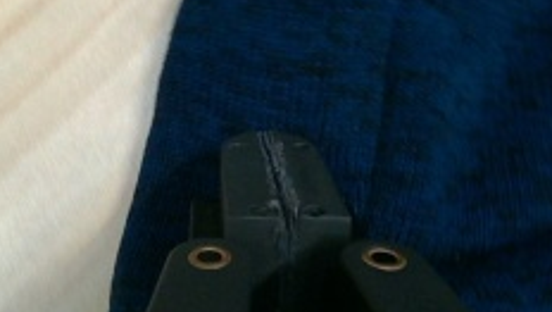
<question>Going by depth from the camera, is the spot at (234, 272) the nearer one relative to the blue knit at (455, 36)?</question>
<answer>Yes.</answer>
